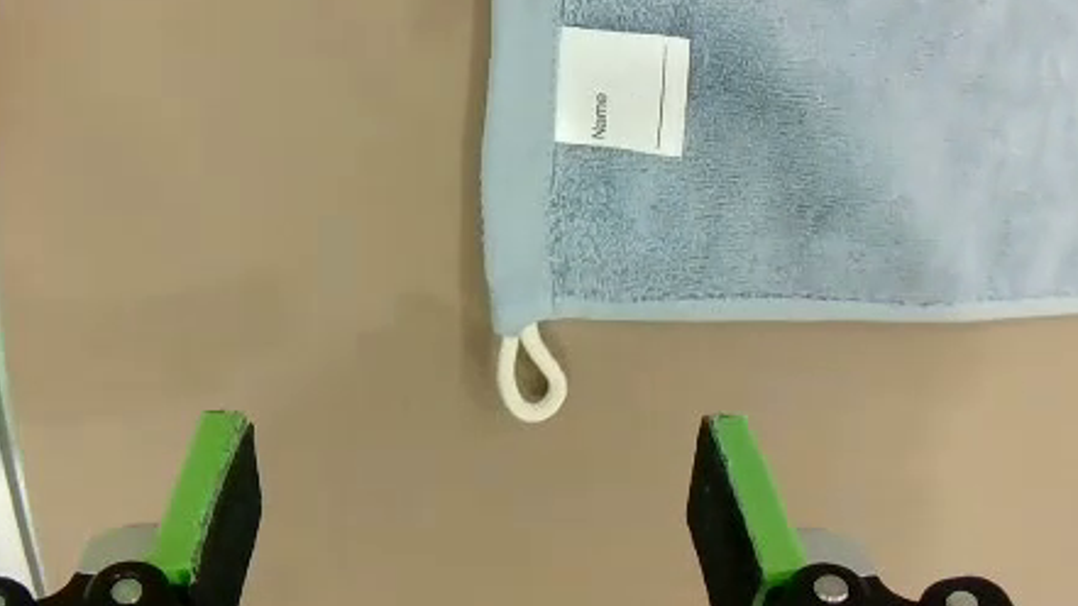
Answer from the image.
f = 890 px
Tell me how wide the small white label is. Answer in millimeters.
36
